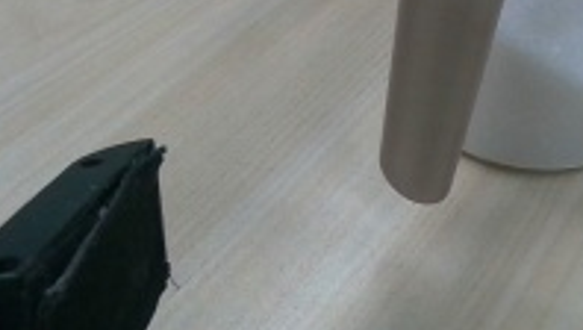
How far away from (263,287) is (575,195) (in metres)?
0.089

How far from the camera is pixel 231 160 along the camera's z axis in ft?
0.611

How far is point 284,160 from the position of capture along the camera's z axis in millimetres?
185

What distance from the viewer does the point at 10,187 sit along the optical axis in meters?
0.185

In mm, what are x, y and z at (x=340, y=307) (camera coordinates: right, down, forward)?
(12, 35, 159)

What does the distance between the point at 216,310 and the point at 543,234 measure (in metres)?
0.087

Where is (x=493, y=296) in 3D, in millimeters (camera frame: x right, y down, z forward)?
(51, 33, 157)

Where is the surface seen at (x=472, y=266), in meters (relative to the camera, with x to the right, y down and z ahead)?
(0.047, 0.026, 0.162)

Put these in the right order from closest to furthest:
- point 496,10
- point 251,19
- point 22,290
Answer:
point 22,290 → point 496,10 → point 251,19

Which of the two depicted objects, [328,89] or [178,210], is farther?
[328,89]

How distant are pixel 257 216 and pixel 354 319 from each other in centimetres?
3.9

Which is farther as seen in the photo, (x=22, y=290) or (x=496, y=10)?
(x=496, y=10)

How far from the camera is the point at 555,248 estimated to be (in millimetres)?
163

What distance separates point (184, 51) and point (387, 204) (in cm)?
8.6

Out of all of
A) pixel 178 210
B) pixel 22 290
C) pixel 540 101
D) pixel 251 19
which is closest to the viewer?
pixel 22 290

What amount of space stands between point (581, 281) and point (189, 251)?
0.101 meters

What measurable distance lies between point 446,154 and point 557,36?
1.55 inches

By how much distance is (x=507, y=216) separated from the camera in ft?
0.557

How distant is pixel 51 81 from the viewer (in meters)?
0.207

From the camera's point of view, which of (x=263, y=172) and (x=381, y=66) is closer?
(x=263, y=172)

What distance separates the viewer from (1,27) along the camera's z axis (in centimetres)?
22.3

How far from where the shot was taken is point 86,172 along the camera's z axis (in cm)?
8.8

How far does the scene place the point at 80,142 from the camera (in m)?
0.193
